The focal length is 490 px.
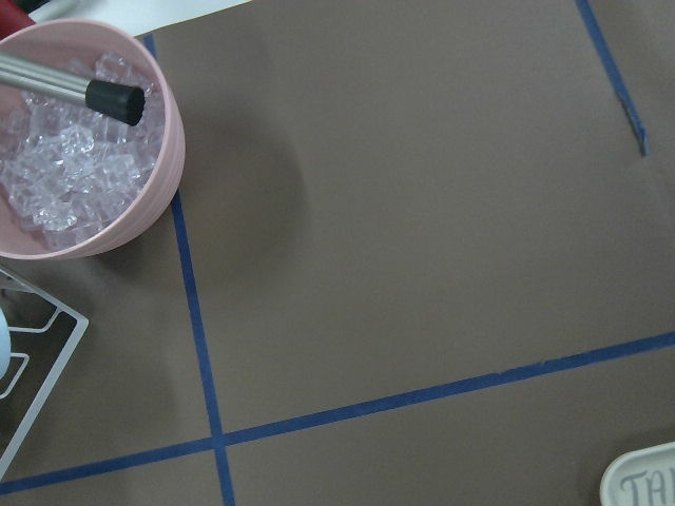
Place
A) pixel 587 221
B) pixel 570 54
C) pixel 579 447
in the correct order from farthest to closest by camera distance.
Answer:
pixel 570 54 → pixel 587 221 → pixel 579 447

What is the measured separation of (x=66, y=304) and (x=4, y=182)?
116 millimetres

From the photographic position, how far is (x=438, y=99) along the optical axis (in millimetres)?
431

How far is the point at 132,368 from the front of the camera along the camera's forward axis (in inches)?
16.70

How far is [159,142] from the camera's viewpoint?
0.40 m

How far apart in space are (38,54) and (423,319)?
387mm

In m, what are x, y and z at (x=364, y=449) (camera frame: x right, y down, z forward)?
(0.021, 0.152, 0.386)

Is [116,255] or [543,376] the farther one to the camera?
[116,255]

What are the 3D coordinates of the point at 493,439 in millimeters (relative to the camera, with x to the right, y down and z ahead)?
(118, 140, 374)

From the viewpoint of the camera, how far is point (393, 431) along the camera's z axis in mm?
385

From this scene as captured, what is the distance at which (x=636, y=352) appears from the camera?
371 mm

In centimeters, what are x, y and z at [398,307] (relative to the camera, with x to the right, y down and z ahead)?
(4.9, 4.2, 40.2)

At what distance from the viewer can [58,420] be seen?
0.42 metres

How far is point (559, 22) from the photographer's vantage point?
1.405ft

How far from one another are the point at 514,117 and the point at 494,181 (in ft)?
0.20

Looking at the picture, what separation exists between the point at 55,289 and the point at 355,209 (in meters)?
0.28

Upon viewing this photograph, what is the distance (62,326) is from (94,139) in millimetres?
167

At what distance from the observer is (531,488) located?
0.36 m

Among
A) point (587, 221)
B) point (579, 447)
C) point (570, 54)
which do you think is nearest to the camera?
point (579, 447)

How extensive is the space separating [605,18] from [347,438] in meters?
0.42

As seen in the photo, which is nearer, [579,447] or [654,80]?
[579,447]

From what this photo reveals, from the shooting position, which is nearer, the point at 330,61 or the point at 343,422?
the point at 343,422

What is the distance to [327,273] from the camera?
416 millimetres
